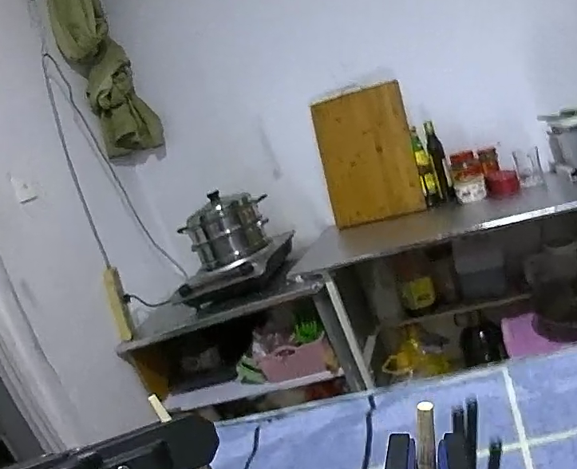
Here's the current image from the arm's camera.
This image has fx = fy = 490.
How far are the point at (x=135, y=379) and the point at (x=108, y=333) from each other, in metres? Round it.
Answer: Close to 0.17 m.
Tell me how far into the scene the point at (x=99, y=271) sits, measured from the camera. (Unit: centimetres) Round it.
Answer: 153 cm, roughly.
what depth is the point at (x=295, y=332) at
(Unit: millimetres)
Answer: I'd say 1380 mm.
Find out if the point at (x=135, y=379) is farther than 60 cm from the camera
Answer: Yes.
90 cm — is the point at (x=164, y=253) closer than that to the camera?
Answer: No.
